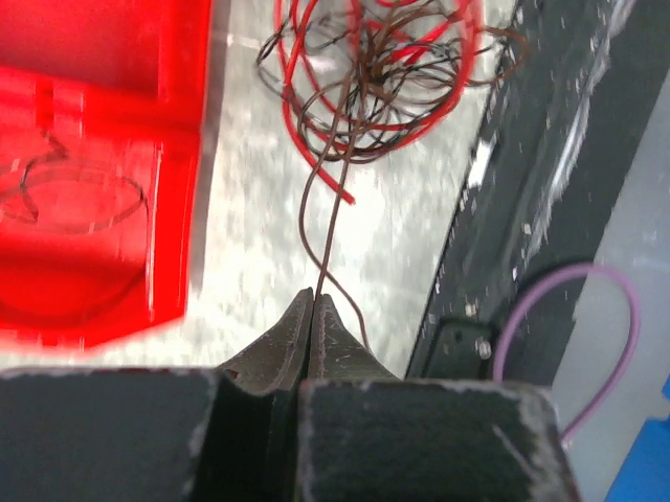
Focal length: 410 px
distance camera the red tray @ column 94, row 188 25.9 centimeters
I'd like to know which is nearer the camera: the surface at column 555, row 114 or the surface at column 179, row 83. the surface at column 179, row 83
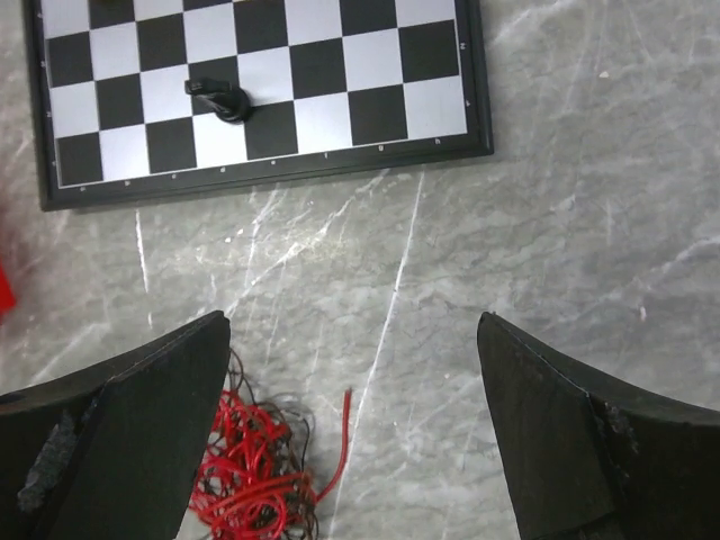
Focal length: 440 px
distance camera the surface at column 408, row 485 29.8 centimeters
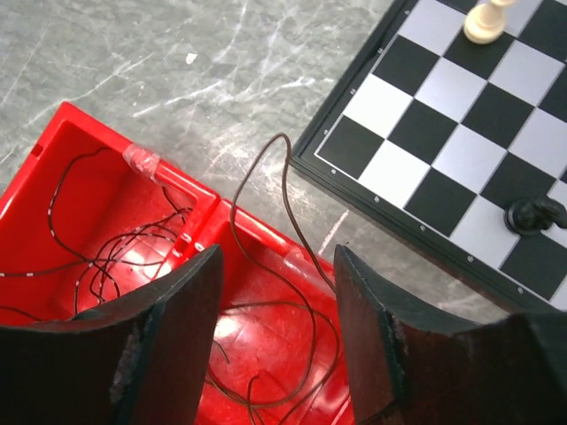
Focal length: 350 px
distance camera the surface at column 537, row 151 22.6 centimeters
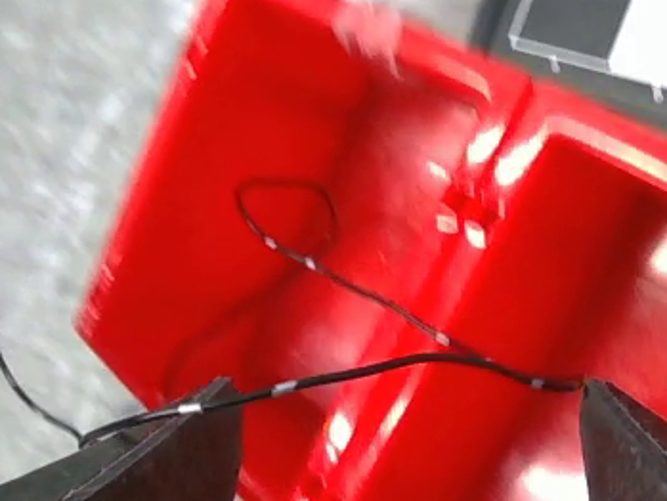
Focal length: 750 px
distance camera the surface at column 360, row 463 20.0 centimeters
